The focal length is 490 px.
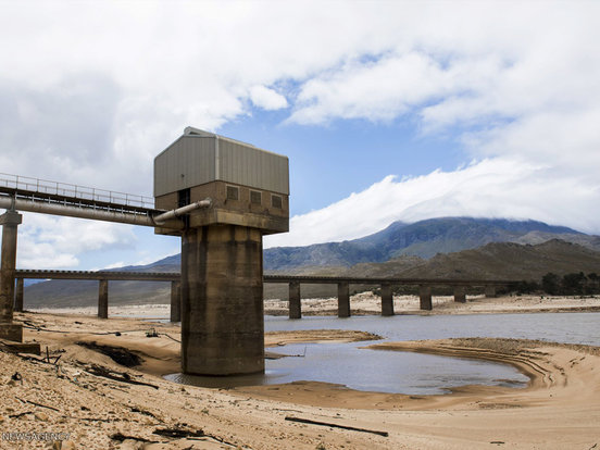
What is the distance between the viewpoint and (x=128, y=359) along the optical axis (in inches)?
1217

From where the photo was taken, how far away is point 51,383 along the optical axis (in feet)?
42.6

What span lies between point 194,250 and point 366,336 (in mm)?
34658

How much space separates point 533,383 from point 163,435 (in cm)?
2374

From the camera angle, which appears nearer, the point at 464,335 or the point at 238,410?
the point at 238,410

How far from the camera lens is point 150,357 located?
3489 cm

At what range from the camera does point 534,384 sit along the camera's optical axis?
2693 centimetres

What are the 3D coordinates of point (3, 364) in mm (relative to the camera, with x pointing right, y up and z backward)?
(-8436, -3978, -13623)

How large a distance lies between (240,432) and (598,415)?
1208cm

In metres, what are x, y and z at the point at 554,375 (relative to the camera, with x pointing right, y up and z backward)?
(14.43, -8.53, -28.10)

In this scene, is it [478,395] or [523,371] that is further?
[523,371]

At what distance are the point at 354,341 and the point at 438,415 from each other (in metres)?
37.7

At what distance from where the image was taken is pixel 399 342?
48.5 meters

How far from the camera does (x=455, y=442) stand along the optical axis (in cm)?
1333

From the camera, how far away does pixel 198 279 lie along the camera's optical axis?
95.3ft

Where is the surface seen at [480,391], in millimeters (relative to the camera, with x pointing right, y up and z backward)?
(8855, -8177, -24183)

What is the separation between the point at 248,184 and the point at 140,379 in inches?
552

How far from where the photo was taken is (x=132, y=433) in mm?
9788

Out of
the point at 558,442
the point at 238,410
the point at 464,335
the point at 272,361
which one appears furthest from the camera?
the point at 464,335

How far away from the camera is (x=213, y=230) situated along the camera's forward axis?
29505 mm

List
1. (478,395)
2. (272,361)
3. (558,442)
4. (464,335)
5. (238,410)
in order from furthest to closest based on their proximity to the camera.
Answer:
(464,335)
(272,361)
(478,395)
(238,410)
(558,442)

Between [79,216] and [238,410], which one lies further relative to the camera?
[79,216]

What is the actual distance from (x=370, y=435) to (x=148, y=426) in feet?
20.2
